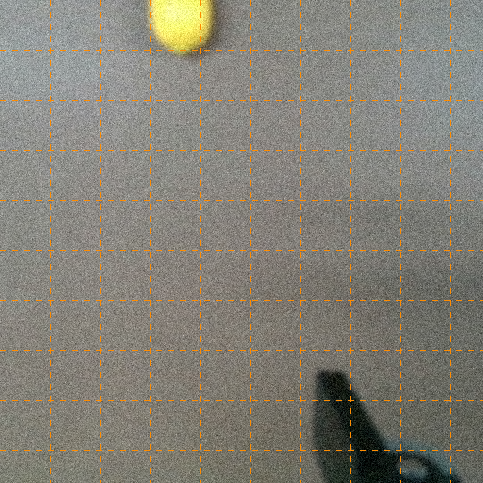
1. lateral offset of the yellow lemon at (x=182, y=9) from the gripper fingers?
0.3 in to the right
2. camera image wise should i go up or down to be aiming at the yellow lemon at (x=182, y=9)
up
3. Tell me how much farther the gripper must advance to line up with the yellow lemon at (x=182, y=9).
16.0 in
